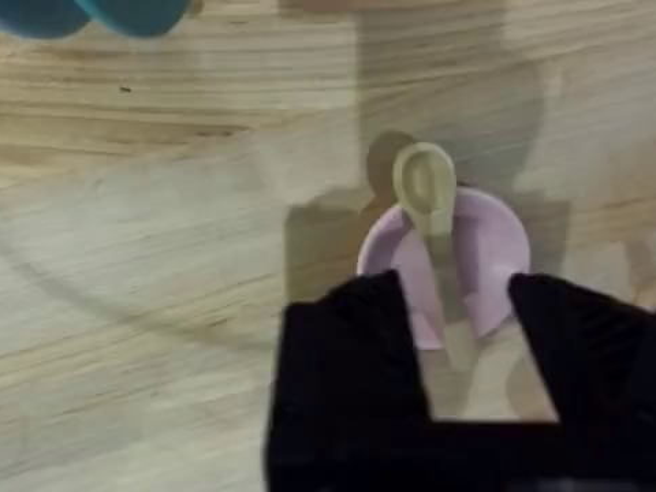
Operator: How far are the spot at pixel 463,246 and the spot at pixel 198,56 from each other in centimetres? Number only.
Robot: 13.8
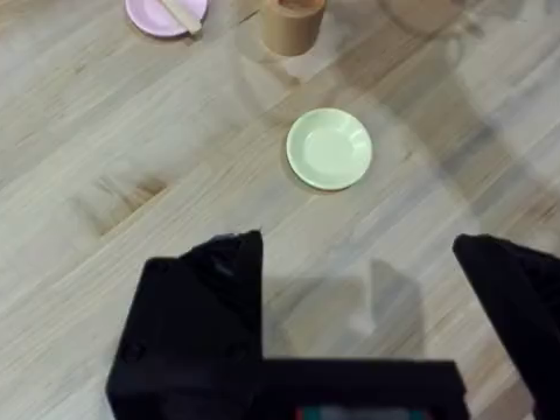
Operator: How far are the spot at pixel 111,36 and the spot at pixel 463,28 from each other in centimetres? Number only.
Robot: 35.8
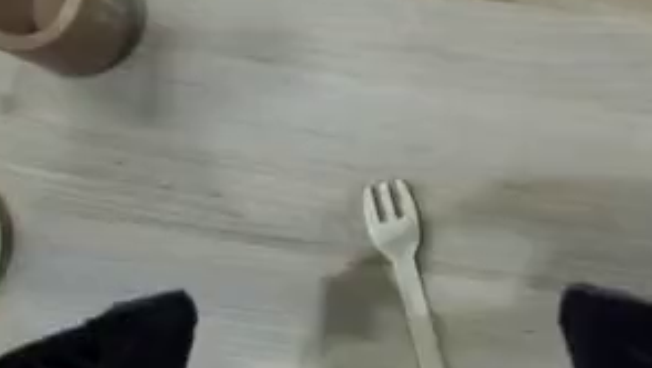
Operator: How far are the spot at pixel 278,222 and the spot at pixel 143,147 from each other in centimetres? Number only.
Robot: 7.9
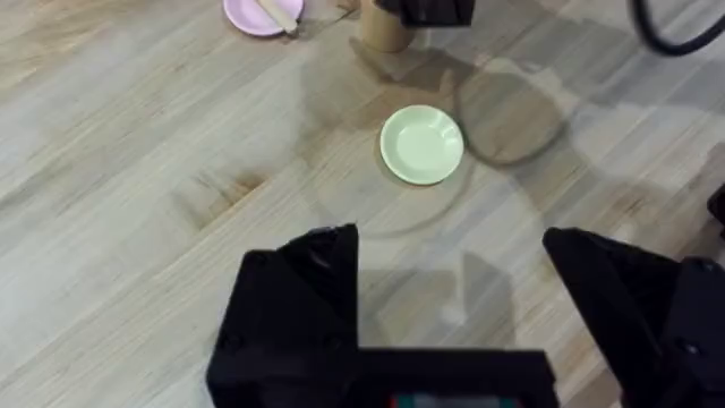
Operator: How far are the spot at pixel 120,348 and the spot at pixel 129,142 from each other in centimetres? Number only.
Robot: 18.6
